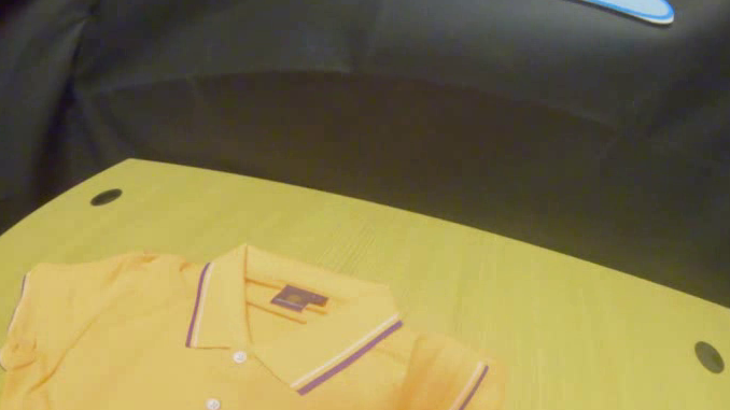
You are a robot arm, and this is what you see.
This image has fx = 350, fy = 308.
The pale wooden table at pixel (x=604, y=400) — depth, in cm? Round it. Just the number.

16

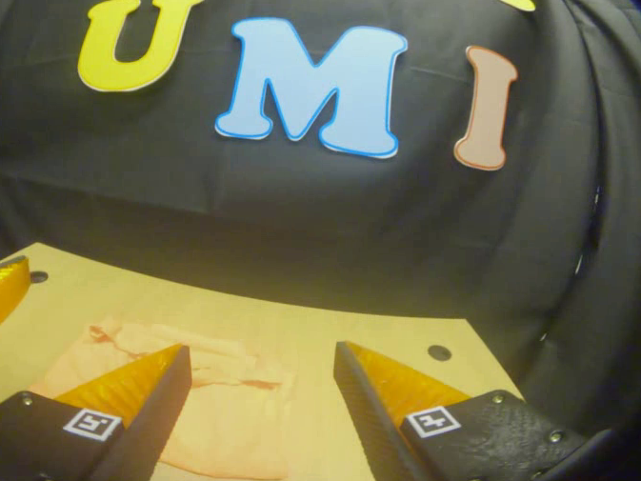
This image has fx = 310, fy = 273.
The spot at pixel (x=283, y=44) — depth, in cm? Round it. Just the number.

48

